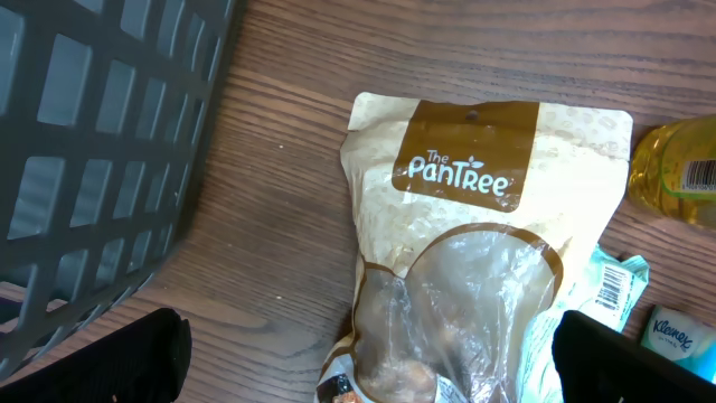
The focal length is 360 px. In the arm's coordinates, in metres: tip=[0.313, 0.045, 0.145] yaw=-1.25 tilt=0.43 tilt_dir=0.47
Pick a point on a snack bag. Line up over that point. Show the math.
Snack bag: at (481, 224)
Going straight down, the gripper lands at: (370, 256)
Offset right in the picture ≈ 0.059 m
Offset up in the picture ≈ 0.019 m
Picture right, in the arm's axes = (cos(yaw), sin(yaw)) = (cos(-1.25), sin(-1.25)) = (0.315, -0.949)
Picture up, in the arm's axes = (-sin(yaw), cos(yaw)) = (0.949, 0.315)
Move = offset right · picture right + offset up · picture up = 0.059 · (0.315, -0.949) + 0.019 · (0.949, 0.315) = (0.037, -0.050) m
New position = tip + move = (0.313, 0.045) + (0.037, -0.050) = (0.350, -0.005) m
Distance to move = √(0.037² + (-0.050)²) = 0.062 m
Already lined up (within 0.02 m)? 0.062 ≥ 0.02, so no
